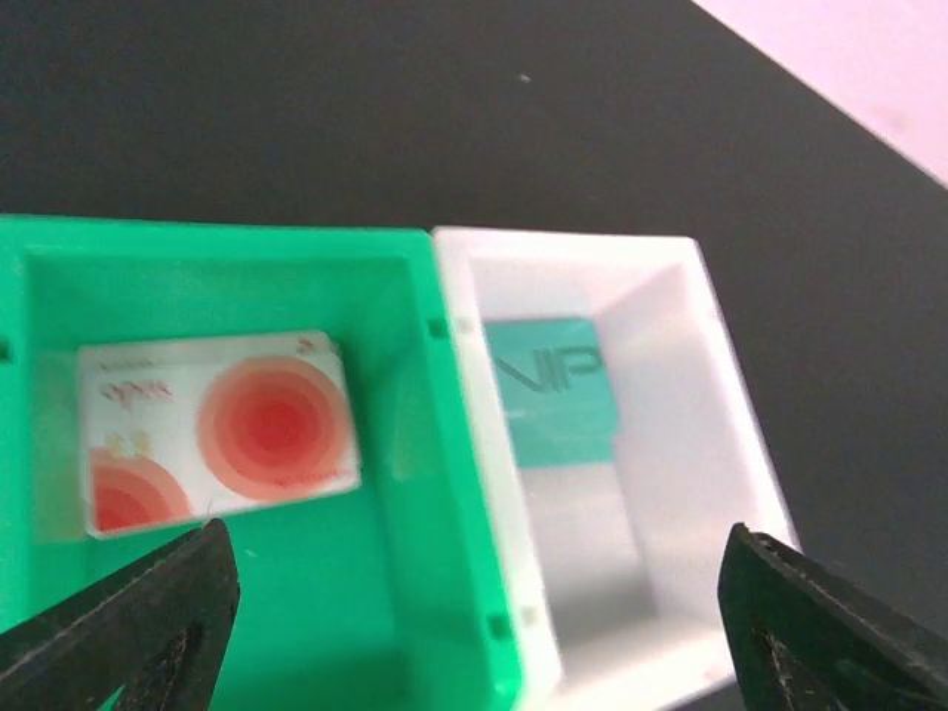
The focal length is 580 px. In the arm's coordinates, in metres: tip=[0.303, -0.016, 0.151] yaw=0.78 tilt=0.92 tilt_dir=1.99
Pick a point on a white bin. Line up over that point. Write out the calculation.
White bin: pixel (674, 446)
Where the gripper would land: (321, 578)
Offset right in the picture: about 0.138 m
Offset up in the picture: about 0.057 m
Picture right, in the arm's axes = (cos(yaw), sin(yaw)) = (cos(0.78), sin(0.78)) = (0.711, 0.703)
Picture up, in the arm's axes = (-sin(yaw), cos(yaw)) = (-0.703, 0.711)
Move = offset right * picture right + offset up * picture up = 0.138 * (0.711, 0.703) + 0.057 * (-0.703, 0.711) = (0.058, 0.138) m
Goal = tip + move = (0.303, -0.016) + (0.058, 0.138) = (0.361, 0.122) m
Length of the move = sqrt(0.058^2 + 0.138^2) = 0.150 m
Lined up to begin with (within 0.02 m)? 0.150 >= 0.02, so no
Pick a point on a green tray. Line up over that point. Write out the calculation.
Green tray: pixel (430, 591)
Where the gripper would land: (321, 578)
Offset right in the picture: about 0.028 m
Offset up in the picture: about -0.004 m
Picture right, in the arm's axes = (cos(yaw), sin(yaw)) = (cos(0.78), sin(0.78)) = (0.711, 0.703)
Picture up, in the arm's axes = (-sin(yaw), cos(yaw)) = (-0.703, 0.711)
Move = offset right * picture right + offset up * picture up = 0.028 * (0.711, 0.703) + (-0.004) * (-0.703, 0.711) = (0.023, 0.017) m
Goal = tip + move = (0.303, -0.016) + (0.023, 0.017) = (0.326, 0.001) m
Length of the move = sqrt(0.023^2 + 0.017^2) = 0.029 m
Lined up to begin with (within 0.02 m)? 0.029 >= 0.02, so no
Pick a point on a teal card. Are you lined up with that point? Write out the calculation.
Teal card: pixel (554, 390)
Where the gripper would land: (321, 578)
Offset right in the picture: about 0.094 m
Offset up in the picture: about 0.083 m
Picture right, in the arm's axes = (cos(yaw), sin(yaw)) = (cos(0.78), sin(0.78)) = (0.711, 0.703)
Picture up, in the arm's axes = (-sin(yaw), cos(yaw)) = (-0.703, 0.711)
Move = offset right * picture right + offset up * picture up = 0.094 * (0.711, 0.703) + 0.083 * (-0.703, 0.711) = (0.008, 0.125) m
Goal = tip + move = (0.303, -0.016) + (0.008, 0.125) = (0.311, 0.109) m
Length of the move = sqrt(0.008^2 + 0.125^2) = 0.125 m
Lined up (within 0.02 m)? 0.125 >= 0.02, so no
